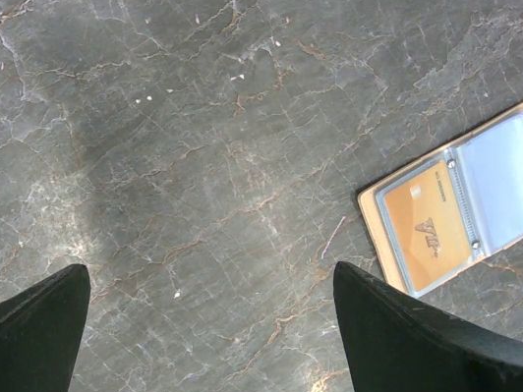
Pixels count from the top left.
How far from the tips of my gripper is the card holder at (461, 207)?

255 mm

